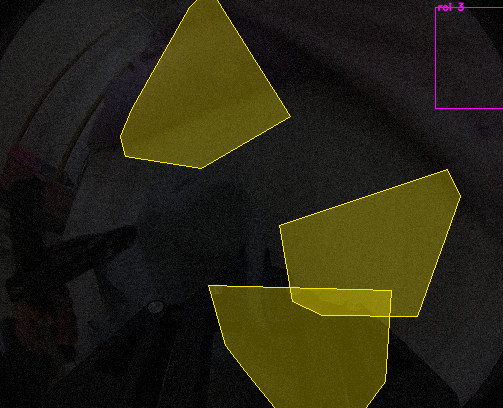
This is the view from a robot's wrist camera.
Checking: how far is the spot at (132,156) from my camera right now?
approximately 34.2 cm

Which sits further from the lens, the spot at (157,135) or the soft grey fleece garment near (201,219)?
the spot at (157,135)

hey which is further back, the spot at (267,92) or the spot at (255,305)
the spot at (267,92)

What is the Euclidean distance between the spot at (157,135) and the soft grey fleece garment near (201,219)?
approximately 26.7 cm

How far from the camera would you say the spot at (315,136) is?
approximately 16.5 cm

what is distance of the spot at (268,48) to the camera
approximately 17.0 cm

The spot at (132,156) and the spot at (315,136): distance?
approximately 35.7 cm

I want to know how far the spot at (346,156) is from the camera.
approximately 14.5 cm

